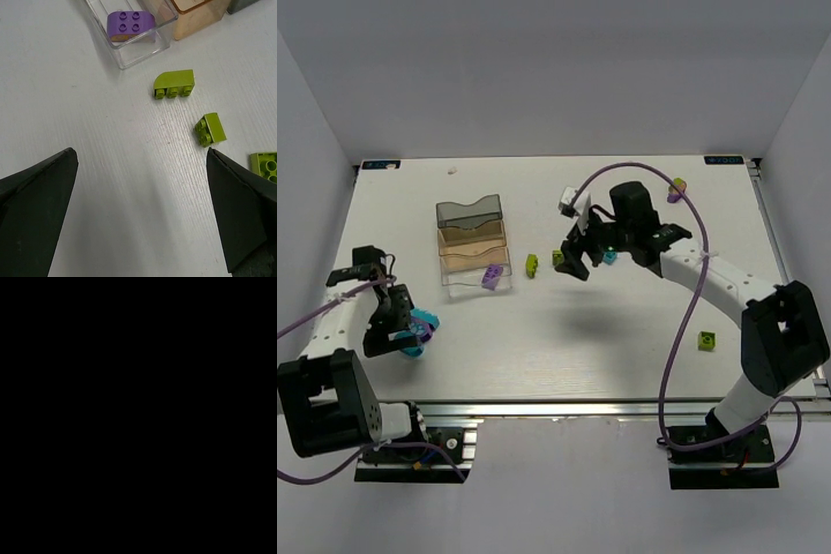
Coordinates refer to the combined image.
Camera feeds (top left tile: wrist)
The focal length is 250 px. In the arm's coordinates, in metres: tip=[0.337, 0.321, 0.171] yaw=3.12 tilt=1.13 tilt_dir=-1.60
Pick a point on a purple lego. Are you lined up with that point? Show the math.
Purple lego: pixel (131, 25)
Going straight down, the gripper lands at: (144, 171)
Offset right in the picture ~ -0.018 m
Offset up in the picture ~ 0.175 m
Picture right, in the arm's axes = (cos(yaw), sin(yaw)) = (cos(3.12), sin(3.12)) = (-1.000, 0.022)
Picture up, in the arm's axes = (-sin(yaw), cos(yaw)) = (-0.022, -1.000)
Move = offset right * picture right + offset up * picture up = -0.018 * (-1.000, 0.022) + 0.175 * (-0.022, -1.000) = (0.014, -0.175) m
Goal = tip + move = (0.337, 0.321) + (0.014, -0.175) = (0.351, 0.146) m
Distance to move = sqrt(0.014**2 + (-0.175)**2) = 0.176 m
Lined up (within 0.02 m)? 0.176 >= 0.02, so no
